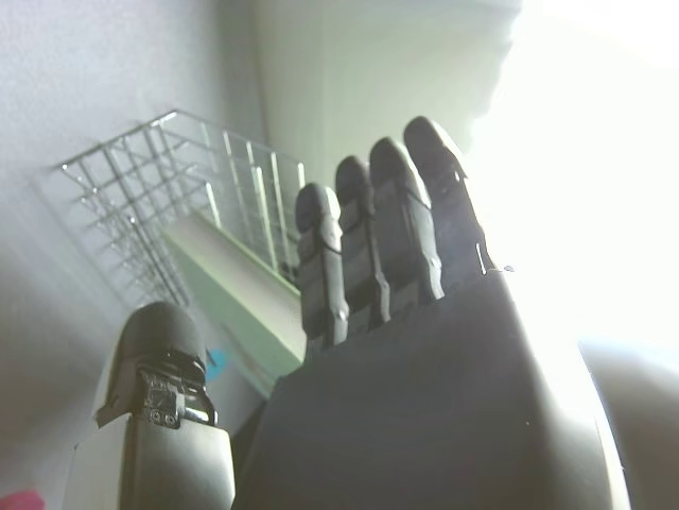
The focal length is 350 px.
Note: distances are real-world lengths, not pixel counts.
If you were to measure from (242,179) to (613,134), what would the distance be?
1.459 ft

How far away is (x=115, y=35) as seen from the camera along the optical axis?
288 millimetres

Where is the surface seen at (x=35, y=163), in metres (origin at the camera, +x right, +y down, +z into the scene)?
(-0.270, -0.089, 0.281)

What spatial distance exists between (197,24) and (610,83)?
1.339 ft

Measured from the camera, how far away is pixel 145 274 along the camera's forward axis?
428mm

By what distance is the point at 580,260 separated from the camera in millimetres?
476

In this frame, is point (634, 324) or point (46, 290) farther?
point (634, 324)

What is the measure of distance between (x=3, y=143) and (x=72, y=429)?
1.196 feet

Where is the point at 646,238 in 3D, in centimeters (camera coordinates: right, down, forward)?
(34.6, -4.0, 42.2)

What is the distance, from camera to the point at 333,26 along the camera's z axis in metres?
0.39

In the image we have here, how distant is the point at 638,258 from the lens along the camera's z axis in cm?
44.4

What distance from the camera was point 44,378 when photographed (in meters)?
0.37

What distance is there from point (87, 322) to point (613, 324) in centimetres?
70.9

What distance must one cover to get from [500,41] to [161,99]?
34.1 centimetres

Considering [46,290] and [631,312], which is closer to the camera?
[46,290]

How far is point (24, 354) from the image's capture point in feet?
1.13

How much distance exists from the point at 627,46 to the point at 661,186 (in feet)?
0.51

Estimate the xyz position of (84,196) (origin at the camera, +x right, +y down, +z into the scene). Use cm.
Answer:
(-26.3, -7.1, 32.6)

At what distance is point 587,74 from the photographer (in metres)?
0.33

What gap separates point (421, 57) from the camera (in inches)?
14.79
